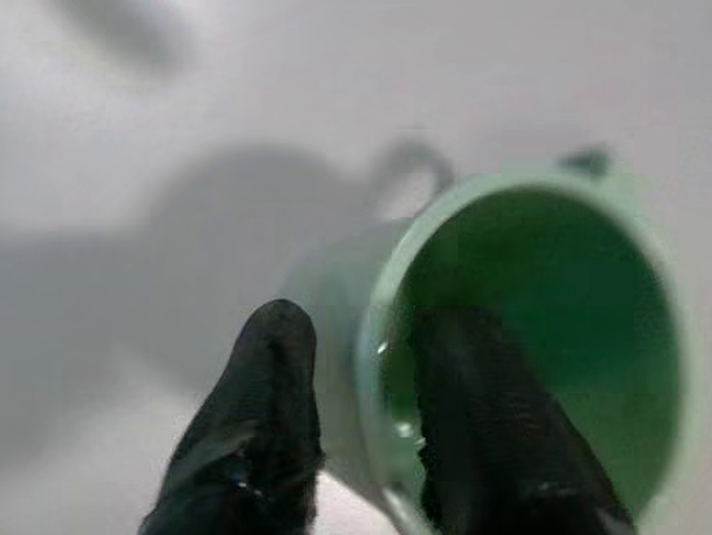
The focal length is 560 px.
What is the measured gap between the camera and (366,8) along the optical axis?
195 millimetres

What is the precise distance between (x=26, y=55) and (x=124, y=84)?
0.028 m

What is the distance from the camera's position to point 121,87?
0.167 m

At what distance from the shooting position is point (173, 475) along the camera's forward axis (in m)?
0.061

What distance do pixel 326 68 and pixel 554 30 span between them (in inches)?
3.77

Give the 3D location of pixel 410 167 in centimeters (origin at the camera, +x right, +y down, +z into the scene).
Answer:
(1.9, -3.5, 19.7)

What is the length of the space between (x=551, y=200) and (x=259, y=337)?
0.068 meters

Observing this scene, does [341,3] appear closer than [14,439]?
No

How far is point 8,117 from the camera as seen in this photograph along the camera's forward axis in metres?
0.158

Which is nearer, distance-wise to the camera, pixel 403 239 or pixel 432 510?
pixel 432 510

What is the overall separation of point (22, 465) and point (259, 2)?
16.0cm

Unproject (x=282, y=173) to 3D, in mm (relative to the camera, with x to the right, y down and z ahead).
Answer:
(-24, -30, 182)

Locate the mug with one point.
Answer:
(544,296)

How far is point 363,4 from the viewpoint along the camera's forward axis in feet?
0.638

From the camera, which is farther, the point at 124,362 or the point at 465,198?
the point at 124,362

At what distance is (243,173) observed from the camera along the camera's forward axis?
0.178 meters

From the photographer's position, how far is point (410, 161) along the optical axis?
0.197 meters

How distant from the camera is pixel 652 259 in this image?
0.114 meters
